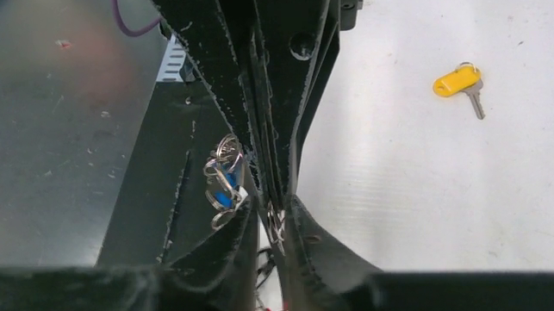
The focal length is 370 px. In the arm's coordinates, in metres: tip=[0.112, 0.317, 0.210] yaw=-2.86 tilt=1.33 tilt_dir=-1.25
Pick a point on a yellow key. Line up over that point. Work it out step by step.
Yellow key: pixel (465, 77)
Going straight down, the gripper lands at: (273, 207)
Error right in the picture ≈ 0.164 m
Error up in the picture ≈ 0.184 m
Picture right, in the arm's axes = (cos(yaw), sin(yaw)) = (cos(-2.86), sin(-2.86)) = (-0.961, -0.278)
Picture up, in the arm's axes = (-sin(yaw), cos(yaw)) = (0.278, -0.961)
Move = error right * picture right + error up * picture up = 0.164 * (-0.961, -0.278) + 0.184 * (0.278, -0.961) = (-0.106, -0.222) m
New position = tip + move = (0.112, 0.317) + (-0.106, -0.222) = (0.006, 0.095) m
Length of the move = sqrt((-0.106)^2 + (-0.222)^2) = 0.246 m
Lined up already (within 0.02 m)? 0.246 >= 0.02, so no
